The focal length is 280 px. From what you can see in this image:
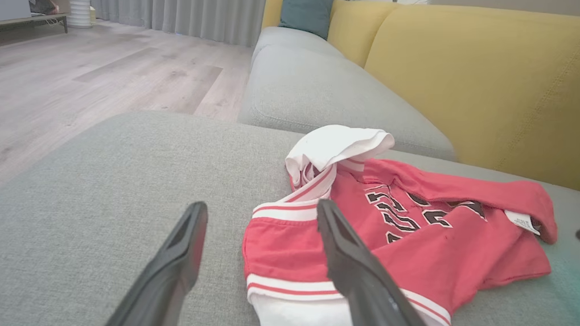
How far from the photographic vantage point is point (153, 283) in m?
0.06

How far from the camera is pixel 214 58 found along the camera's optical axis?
8.500ft

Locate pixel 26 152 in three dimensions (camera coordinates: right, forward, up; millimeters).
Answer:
(-878, 824, 39)

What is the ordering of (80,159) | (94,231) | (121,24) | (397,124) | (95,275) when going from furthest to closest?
(121,24) > (397,124) > (80,159) > (94,231) > (95,275)

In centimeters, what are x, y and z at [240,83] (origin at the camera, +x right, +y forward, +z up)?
(-36.1, 203.7, 57.6)

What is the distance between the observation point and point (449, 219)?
0.947 ft

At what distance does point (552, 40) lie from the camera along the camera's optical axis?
0.64 metres

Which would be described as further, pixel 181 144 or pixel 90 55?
pixel 90 55

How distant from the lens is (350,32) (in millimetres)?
1960

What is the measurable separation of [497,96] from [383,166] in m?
0.55

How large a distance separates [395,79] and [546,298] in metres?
1.11

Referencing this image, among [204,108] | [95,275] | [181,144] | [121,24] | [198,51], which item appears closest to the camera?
[95,275]

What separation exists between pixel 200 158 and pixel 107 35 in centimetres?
305.0

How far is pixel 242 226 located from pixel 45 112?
1315 millimetres

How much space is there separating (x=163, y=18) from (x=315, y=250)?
12.794 ft

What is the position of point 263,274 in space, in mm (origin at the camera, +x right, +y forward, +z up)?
(-19, 196, -82)

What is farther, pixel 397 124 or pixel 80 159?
pixel 397 124

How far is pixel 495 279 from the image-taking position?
0.830ft

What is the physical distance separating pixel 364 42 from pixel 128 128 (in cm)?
160.2

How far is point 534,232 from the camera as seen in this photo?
30.7 centimetres

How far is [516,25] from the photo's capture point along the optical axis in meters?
0.74

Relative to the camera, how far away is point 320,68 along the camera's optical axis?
1.07m

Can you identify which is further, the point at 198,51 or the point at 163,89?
the point at 198,51
